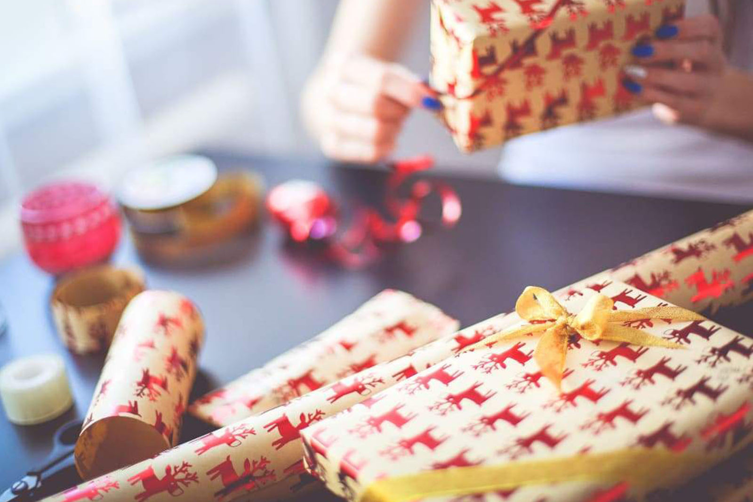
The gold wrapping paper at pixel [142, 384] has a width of 6.0 centimeters.
